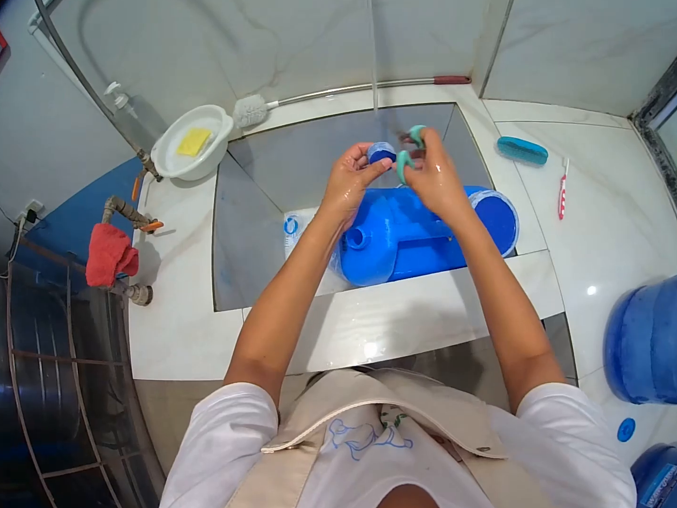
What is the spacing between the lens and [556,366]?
9.76 inches

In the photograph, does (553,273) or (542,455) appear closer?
(542,455)

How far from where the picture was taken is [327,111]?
2.030 ft

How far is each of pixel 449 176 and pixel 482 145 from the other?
0.33 metres

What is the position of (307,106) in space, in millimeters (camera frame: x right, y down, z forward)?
(-85, -361, 649)

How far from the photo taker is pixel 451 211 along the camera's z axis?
0.32 meters

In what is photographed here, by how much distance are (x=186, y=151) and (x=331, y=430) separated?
65.4cm

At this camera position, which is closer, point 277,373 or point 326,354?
point 277,373

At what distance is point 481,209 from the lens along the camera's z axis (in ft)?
1.45

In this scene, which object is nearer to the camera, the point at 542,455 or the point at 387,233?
the point at 542,455

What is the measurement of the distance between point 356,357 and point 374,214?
23.1 cm

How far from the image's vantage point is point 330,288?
34.57 inches

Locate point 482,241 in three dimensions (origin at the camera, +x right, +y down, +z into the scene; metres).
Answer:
(0.164, -0.015, 0.307)

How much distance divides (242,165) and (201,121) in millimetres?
193

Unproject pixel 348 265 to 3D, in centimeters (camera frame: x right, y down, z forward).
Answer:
(1.6, 1.9, 46.1)

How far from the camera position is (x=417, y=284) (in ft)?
1.59

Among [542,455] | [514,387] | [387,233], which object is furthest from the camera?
[387,233]

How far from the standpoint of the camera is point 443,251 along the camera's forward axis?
0.49m

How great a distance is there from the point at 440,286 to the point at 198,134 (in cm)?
63.5

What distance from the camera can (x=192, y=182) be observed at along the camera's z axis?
24.62 inches

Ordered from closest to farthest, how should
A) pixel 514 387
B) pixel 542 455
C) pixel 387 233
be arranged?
pixel 542 455 < pixel 514 387 < pixel 387 233

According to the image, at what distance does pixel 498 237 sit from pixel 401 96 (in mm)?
410

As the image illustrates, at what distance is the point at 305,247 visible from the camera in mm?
361
